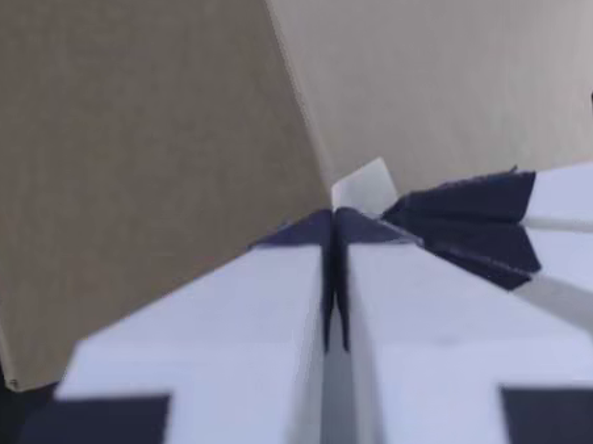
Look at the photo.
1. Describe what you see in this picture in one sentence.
A blurry close-up shows two white and navy gripper fingers meeting in front of a brown panel and a pale grey surface, with a frayed navy and white strip to the right.
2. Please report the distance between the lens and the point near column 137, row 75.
195 mm
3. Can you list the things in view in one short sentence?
I see white and dark navy gripper fingers, a brown panel, a pale grey surface, a small white piece and a navy and white strip.
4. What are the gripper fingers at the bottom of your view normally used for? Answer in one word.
Grasping
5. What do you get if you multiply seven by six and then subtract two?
Forty
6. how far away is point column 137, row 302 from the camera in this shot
203 mm
